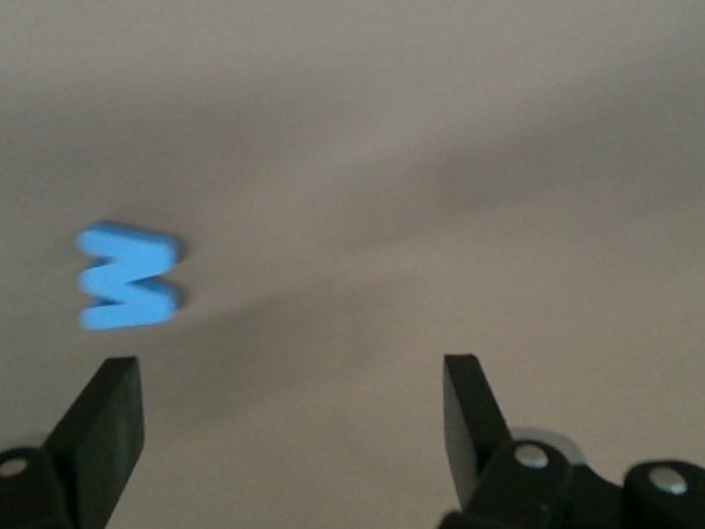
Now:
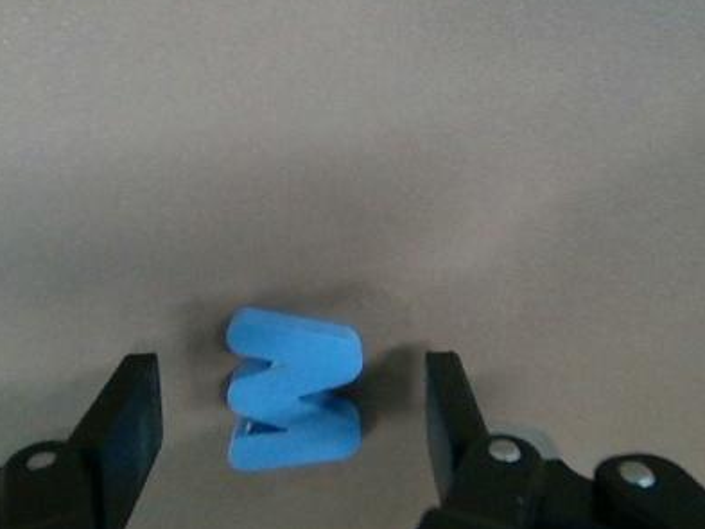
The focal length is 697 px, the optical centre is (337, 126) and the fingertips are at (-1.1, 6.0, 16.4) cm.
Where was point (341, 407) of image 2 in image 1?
[159, 288]
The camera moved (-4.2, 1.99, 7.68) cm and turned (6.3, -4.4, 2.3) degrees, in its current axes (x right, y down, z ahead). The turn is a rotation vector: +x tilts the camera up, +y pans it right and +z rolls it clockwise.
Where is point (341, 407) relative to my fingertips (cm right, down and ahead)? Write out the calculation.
Match in image 1: (159, 288)
Lens distortion: small
Without the rotation = (159, 288) rotated by (-6.3, 4.4, -2.3) degrees = (218, 374)
Shift in x = 218 - 341 = -123 px
Pixels from centre = 218 - 337 = -119 px
Depth = (focal length * move right - pixels from centre * move ahead) / shift = (697 * (-4.2) - (-119) * 7.68) / (-123) = (-2927.4 - (-913.92)) / (-123) = -2013.48 / (-123) = 16.4 cm
Right of the camera = (x - centre x) * depth / focal length = (341 - 337) * 16.4 / 697 = 0.1 cm
Down from the camera = (y - centre y) * depth / focal length = (407 - 126) * 16.4 / 697 = 6.6 cm
Offset = (right, down, depth) - fingertips = (0.1, 6.6, 16.4) - (-1.1, 6.0, 16.4) = (1.2, 0.6, 0.0) cm
Between the fingers? yes
